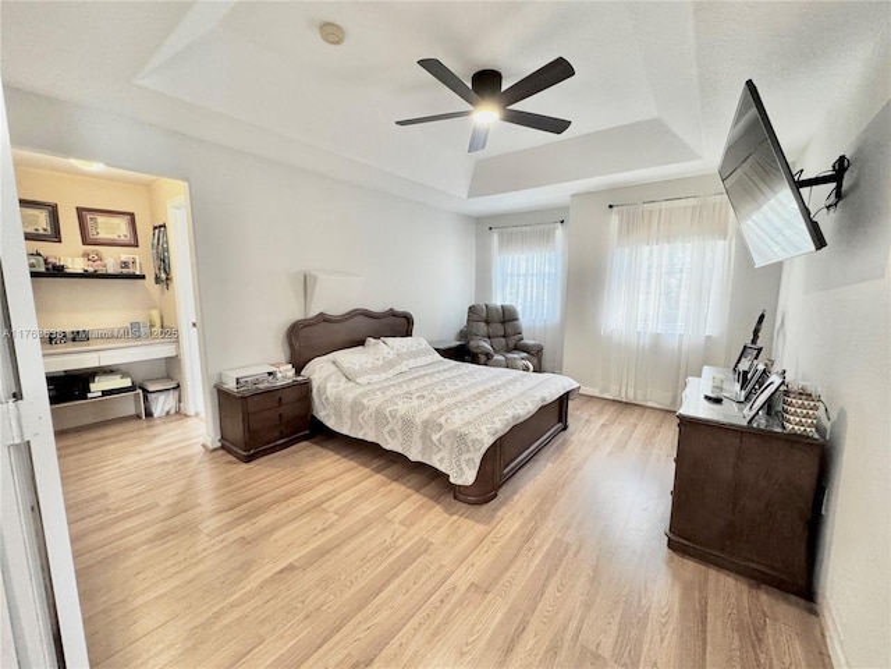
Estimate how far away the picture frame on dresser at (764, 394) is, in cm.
177.0
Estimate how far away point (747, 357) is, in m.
2.560
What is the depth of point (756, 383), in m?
2.117
